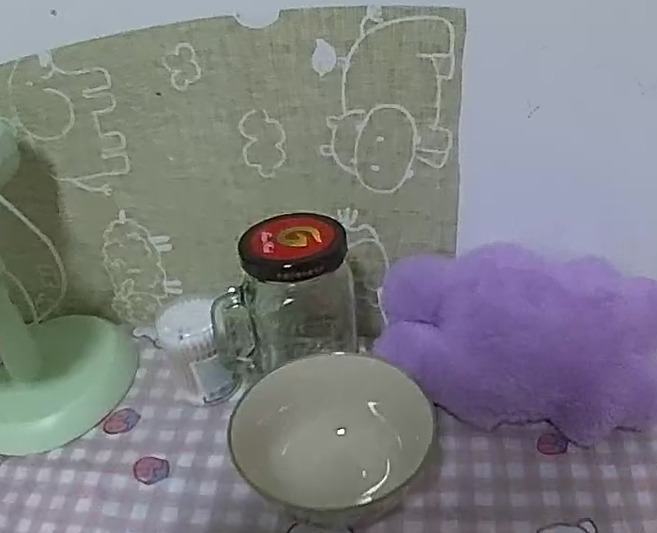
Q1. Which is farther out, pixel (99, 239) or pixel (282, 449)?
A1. pixel (99, 239)

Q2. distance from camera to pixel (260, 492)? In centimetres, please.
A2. roughly 30.4 cm

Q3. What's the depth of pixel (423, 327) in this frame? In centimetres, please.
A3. roughly 42.8 cm

